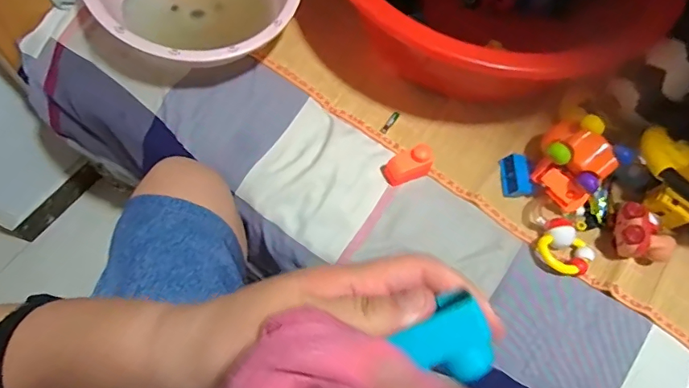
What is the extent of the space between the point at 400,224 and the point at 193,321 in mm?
470

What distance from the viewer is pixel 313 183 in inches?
27.33

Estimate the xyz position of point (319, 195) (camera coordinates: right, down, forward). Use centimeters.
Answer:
(-3.5, 0.2, 68.9)

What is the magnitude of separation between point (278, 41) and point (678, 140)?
60.5cm

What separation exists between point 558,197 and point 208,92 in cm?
54.7

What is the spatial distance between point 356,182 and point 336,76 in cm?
19.0

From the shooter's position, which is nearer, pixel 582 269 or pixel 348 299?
pixel 348 299

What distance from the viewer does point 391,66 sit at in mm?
780

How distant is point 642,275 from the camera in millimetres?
649

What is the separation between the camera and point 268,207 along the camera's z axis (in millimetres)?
693

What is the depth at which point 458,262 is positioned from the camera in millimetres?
656

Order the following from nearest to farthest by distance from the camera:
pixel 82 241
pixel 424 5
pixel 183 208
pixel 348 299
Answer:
pixel 348 299
pixel 183 208
pixel 424 5
pixel 82 241

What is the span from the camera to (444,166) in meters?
0.720

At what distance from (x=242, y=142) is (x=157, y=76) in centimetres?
16.8

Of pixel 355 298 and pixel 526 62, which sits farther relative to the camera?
pixel 526 62

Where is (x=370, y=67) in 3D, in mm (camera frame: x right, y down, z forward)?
(43, -208, 785)

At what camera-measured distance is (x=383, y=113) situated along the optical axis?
2.469 feet

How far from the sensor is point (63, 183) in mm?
1171

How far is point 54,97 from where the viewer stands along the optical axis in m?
0.792

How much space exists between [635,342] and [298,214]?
471 millimetres

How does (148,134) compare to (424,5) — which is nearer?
(148,134)

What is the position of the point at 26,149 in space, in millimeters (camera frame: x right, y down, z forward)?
(-1065, -150, 1605)

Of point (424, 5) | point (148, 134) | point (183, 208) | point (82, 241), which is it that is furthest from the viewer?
point (82, 241)
